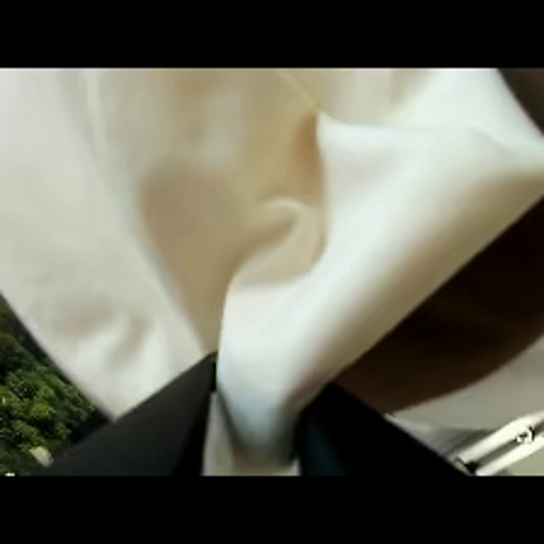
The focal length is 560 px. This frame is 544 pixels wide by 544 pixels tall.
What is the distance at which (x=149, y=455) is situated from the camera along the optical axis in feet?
0.343

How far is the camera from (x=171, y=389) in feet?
0.449

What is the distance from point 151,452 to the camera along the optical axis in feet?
0.346

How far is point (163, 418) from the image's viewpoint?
0.392ft

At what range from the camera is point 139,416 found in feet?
0.397

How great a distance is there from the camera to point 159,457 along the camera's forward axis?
0.105 m
